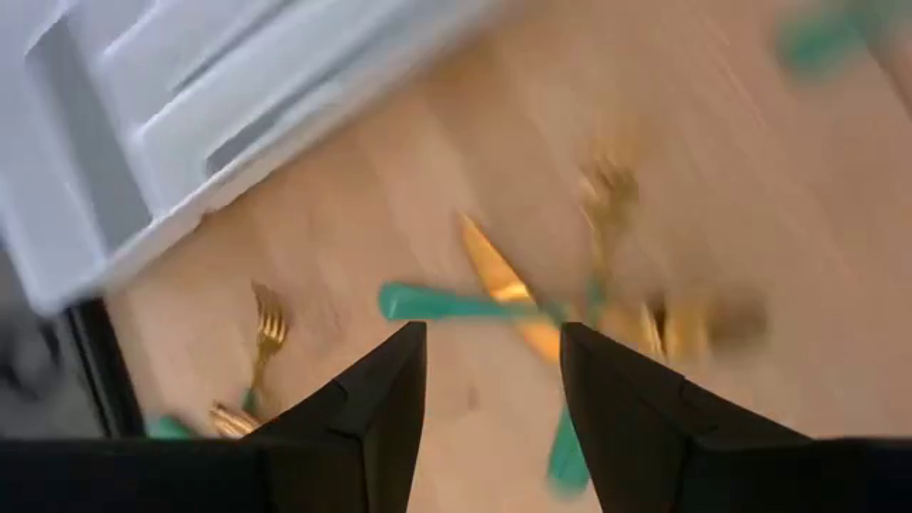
is the robot hand on the right or left of the green handle at (433, 302) in this shot?
1) left 2) right
2
Robot gripper question: is the knife at (498, 278) within 0.06 metres of the fingertips in a straight line?
1) No 2) Yes
1
